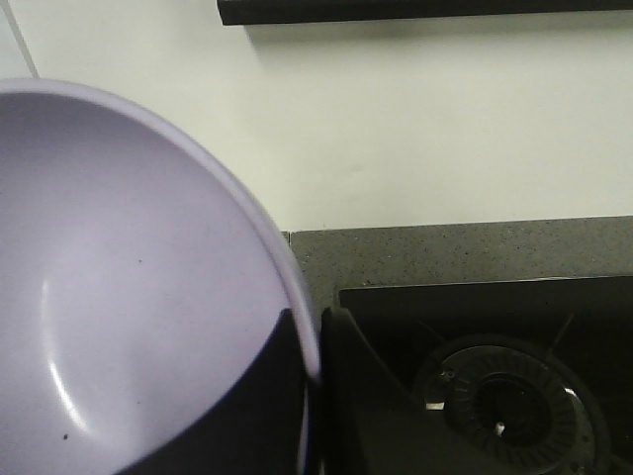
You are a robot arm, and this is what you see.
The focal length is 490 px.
Operator: Give me the range from the camera to the lavender bowl near (130,287). (in millimetres)
Robot: 157 mm
Operator: whether the surface at (563,418) is farther from the viewer than the surface at (225,273)
Robot: yes
Operator: Say which is nearer to the lens: the surface at (146,450) or the burner near (504,401).
Robot: the surface at (146,450)
Operator: I'd like the distance from the camera to the surface at (581,262). (in millimetres)
Robot: 597 mm
Operator: Q: distance between the burner near (504,401) and the lavender bowl near (130,287) (millimetres)?
Robot: 395 mm
Operator: Distance from camera: which is greater, the surface at (333,44) or the surface at (360,153)?
Robot: the surface at (360,153)
